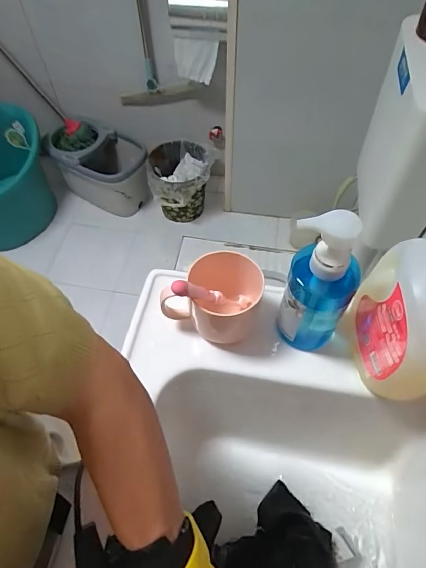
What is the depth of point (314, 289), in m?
0.374
